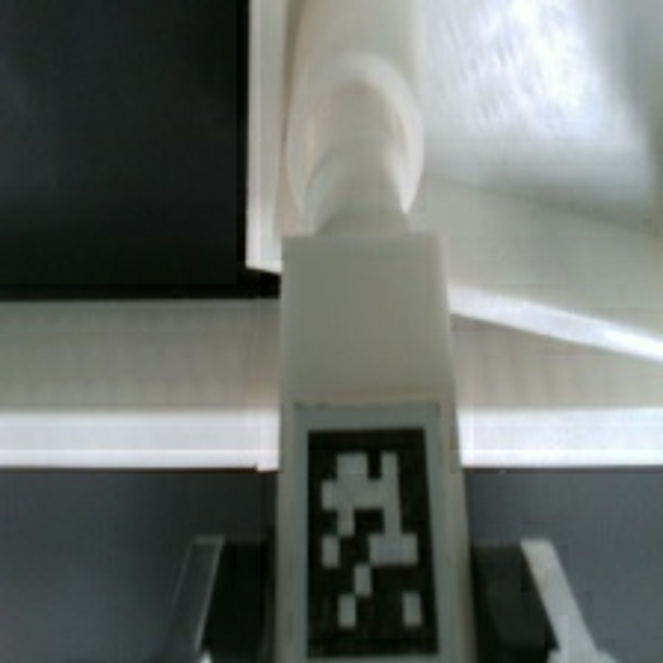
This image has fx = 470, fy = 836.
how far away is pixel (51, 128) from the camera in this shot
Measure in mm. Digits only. 148
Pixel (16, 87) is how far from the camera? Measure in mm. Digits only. 141
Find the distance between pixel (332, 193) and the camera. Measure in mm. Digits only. 93
